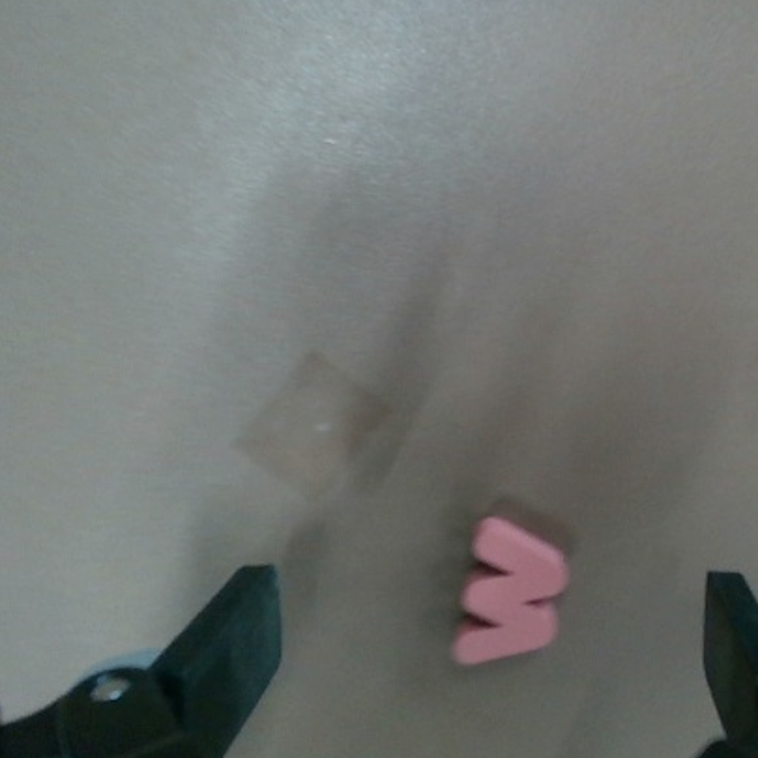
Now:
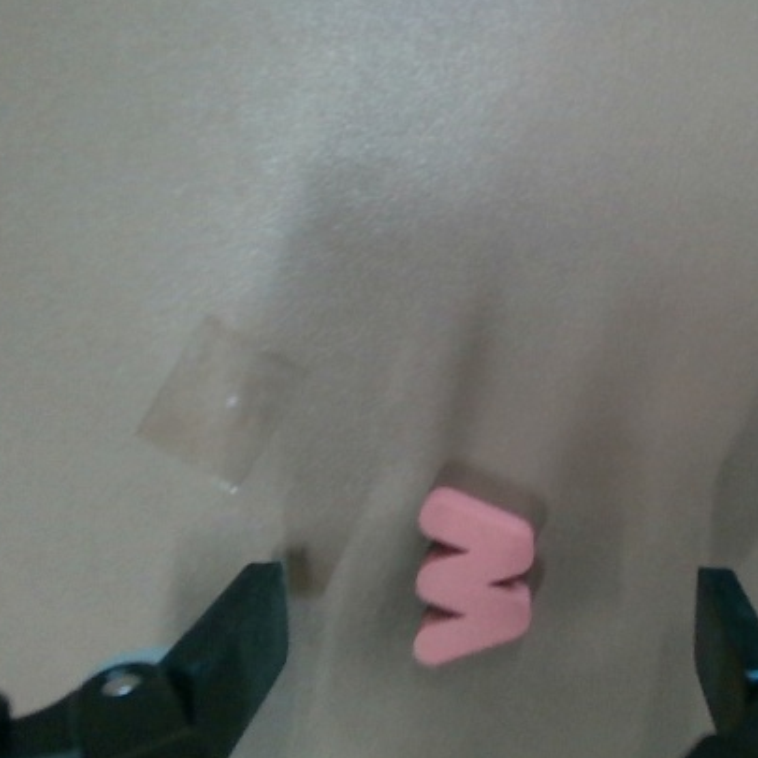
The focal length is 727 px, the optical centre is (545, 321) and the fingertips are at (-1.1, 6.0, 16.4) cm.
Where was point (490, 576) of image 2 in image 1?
[527, 595]
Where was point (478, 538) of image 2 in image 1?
[520, 562]
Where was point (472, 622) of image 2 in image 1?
[507, 631]
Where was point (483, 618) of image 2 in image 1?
[516, 629]
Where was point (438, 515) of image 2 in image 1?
[489, 541]
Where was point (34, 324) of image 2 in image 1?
[151, 339]
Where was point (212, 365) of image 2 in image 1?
[310, 395]
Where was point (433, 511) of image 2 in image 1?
[485, 538]
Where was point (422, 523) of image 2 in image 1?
[475, 547]
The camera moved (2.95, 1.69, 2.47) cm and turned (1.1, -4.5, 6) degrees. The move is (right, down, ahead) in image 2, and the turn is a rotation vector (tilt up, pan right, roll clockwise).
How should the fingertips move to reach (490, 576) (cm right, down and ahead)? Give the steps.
Same point in image 1: (527, 595)
Lens distortion: small
With the camera's turn undone = (527, 595) rotated by (-1.1, 4.5, -6) degrees = (614, 609)
Parallax in x = 614 − 490 = 124 px
Pixels from centre = 614 − 545 = 69 px
Depth = (focal length × move right − pixels from centre × move ahead) ÷ parallax = (727 × 2.95 − 69 × 2.47) ÷ 124 = (2144.65 − 170.43) ÷ 124 = 1974.22 ÷ 124 = 15.9 cm
Right of the camera = (x − centre x) × depth ÷ focal length = (490 − 545) × 15.9 ÷ 727 = -1.2 cm
Down from the camera = (y − centre y) × depth ÷ focal length = (576 − 321) × 15.9 ÷ 727 = 5.6 cm
From the fingertips = (right, down, depth) − fingertips = (-1.2, 5.6, 15.9) − (-1.1, 6.0, 16.4) = (-0.1, -0.4, -0.5) cm
Between the fingers? yes
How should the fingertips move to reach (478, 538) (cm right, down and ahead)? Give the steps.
Same point in image 1: (520, 562)
Lens distortion: small
With the camera's turn undone = (520, 562) rotated by (-1.1, 4.5, -6) degrees = (603, 576)
Parallax in x = 603 − 478 = 125 px
Pixels from centre = 603 − 545 = 58 px
Depth = (focal length × move right − pixels from centre × move ahead) ÷ parallax = (727 × 2.95 − 58 × 2.47) ÷ 125 = (2144.65 − 143.26) ÷ 125 = 2001.39 ÷ 125 = 16.0 cm
Right of the camera = (x − centre x) × depth ÷ focal length = (478 − 545) × 16.0 ÷ 727 = -1.5 cm
Down from the camera = (y − centre y) × depth ÷ focal length = (538 − 321) × 16.0 ÷ 727 = 4.8 cm
From the fingertips = (right, down, depth) − fingertips = (-1.5, 4.8, 16.0) − (-1.1, 6.0, 16.4) = (-0.4, -1.2, -0.4) cm
Between the fingers? maybe
